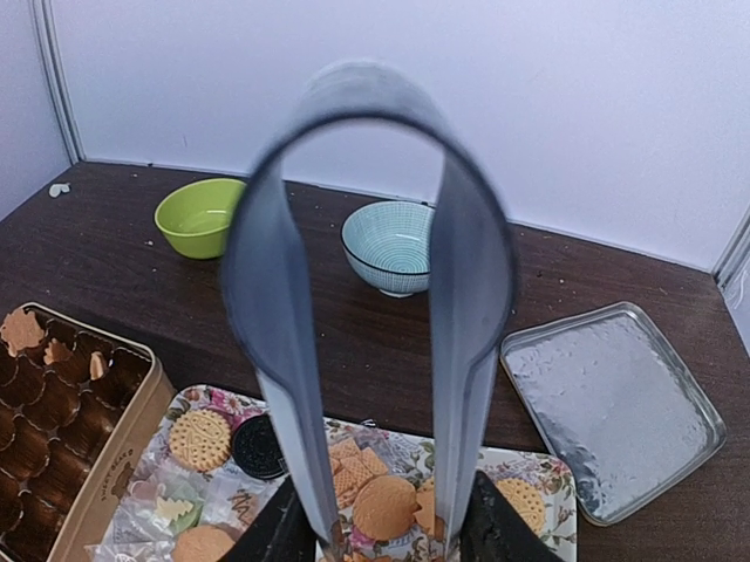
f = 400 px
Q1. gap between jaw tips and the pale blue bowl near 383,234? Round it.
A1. Looks like 13 in.

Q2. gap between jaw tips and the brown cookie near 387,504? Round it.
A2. Looks like 6 in.

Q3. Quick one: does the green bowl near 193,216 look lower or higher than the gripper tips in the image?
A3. The green bowl near 193,216 is higher in the image.

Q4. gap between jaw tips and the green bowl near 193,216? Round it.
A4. Looks like 17 in.

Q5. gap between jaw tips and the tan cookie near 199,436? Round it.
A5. Looks like 8 in.

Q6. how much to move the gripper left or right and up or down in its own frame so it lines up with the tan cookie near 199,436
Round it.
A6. Move 5 in left and 4 in down.

